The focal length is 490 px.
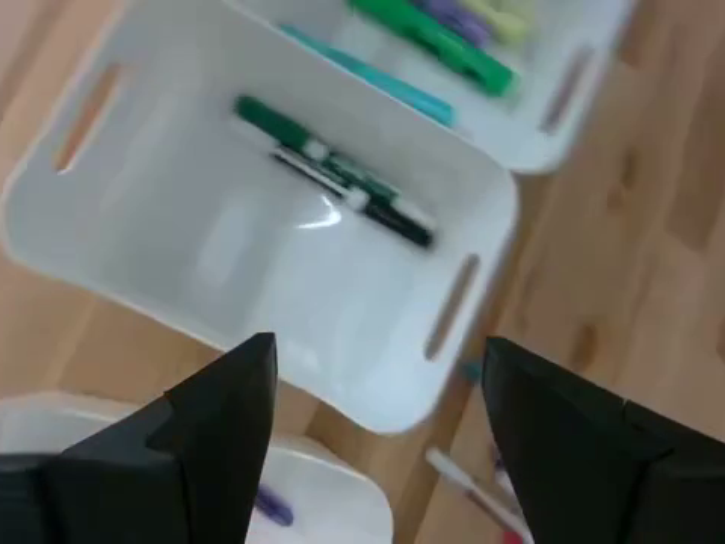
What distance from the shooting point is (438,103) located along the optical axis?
0.966ft

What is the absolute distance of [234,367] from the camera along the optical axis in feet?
0.275

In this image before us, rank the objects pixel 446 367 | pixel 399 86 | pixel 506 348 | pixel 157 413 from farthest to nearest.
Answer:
pixel 399 86, pixel 446 367, pixel 506 348, pixel 157 413

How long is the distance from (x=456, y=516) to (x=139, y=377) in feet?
0.663

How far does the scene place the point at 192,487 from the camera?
58 mm

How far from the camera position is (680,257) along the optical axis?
13.77 inches

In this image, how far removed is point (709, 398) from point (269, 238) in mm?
320

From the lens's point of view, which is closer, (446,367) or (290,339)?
(446,367)

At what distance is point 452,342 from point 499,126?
0.162 m

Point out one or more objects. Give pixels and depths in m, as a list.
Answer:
- green marker (334,171): 0.282 m

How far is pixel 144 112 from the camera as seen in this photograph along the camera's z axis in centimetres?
25.6

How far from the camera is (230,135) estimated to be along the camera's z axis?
278 millimetres

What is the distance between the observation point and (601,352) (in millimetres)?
328

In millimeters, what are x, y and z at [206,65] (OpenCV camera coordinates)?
(-83, -109, 255)

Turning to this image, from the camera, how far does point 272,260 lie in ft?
0.909

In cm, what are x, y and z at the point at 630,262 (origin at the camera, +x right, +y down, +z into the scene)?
(18.3, -0.7, 33.9)

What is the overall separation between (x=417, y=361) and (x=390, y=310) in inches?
1.90

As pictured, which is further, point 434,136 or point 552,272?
point 552,272
